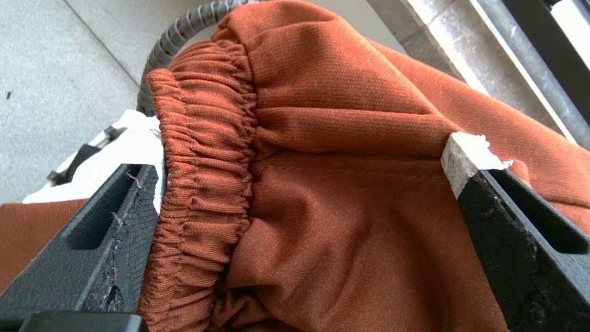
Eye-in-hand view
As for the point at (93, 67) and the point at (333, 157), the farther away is the point at (93, 67).
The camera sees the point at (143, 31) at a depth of 20 inches.
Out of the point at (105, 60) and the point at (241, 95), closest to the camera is the point at (241, 95).
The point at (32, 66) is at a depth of 18 inches.
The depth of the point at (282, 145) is 5 inches.
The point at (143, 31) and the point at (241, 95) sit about 19 inches from each other.
